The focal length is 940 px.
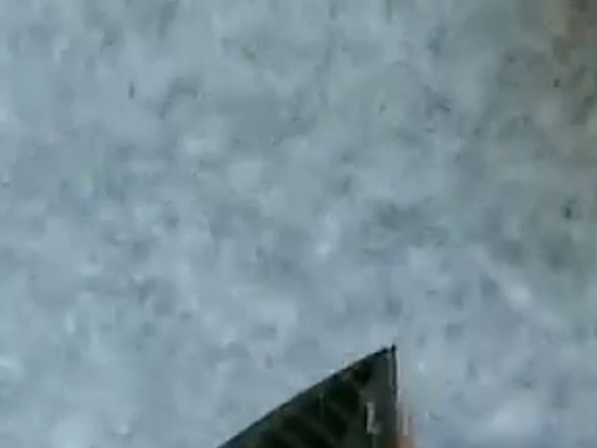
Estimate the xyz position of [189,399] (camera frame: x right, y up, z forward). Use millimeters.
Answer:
(-15, -24, 131)

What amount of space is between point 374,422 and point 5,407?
0.052 metres

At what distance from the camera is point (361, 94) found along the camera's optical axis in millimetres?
124

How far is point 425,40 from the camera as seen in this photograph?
123mm

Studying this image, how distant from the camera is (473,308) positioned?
0.126 metres

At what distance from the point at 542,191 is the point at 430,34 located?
26 millimetres

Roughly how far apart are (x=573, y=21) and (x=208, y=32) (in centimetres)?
4.8

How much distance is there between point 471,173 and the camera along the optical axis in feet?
0.406

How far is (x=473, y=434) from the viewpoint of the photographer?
127mm

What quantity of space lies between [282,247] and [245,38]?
1.10 inches

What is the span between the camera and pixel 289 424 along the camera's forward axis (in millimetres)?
109

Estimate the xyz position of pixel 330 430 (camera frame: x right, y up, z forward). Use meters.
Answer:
(0.004, -0.024, 0.111)

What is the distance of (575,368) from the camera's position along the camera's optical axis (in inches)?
4.94

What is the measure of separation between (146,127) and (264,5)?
2.2cm

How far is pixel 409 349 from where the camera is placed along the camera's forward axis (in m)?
0.127

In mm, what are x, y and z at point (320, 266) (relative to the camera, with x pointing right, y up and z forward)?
(3, -6, 127)

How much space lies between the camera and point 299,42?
0.125 meters
